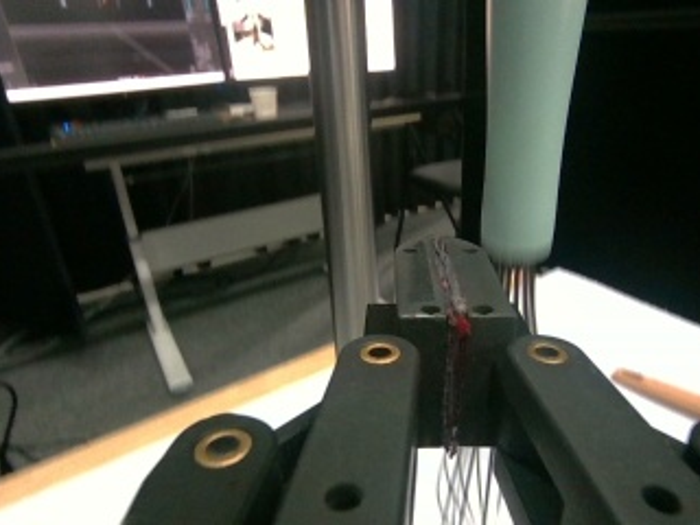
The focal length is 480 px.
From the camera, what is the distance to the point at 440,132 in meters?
2.434

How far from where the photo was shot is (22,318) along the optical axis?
167.6 centimetres

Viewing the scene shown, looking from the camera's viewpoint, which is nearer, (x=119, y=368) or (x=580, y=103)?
(x=580, y=103)

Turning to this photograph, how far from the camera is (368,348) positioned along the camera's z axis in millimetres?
73

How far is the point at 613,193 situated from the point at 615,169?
0.218 feet

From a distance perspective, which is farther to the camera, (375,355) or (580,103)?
(580,103)

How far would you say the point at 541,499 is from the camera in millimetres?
65

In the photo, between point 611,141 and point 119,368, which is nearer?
point 611,141

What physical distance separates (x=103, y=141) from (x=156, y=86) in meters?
0.549

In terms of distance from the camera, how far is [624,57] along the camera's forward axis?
1.147 meters

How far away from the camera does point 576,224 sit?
4.515 ft

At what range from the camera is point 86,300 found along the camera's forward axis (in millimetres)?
1973

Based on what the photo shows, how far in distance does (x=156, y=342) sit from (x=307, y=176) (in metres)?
0.905

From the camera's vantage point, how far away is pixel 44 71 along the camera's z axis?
4.365 feet

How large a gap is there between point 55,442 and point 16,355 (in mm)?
572

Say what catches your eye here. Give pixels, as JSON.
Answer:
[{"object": "whisk", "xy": [528, 121]}]

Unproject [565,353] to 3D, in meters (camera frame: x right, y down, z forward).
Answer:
(0.033, 0.014, 0.071)

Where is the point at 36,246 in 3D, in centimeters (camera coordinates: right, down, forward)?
(-91.8, -4.8, 147.3)
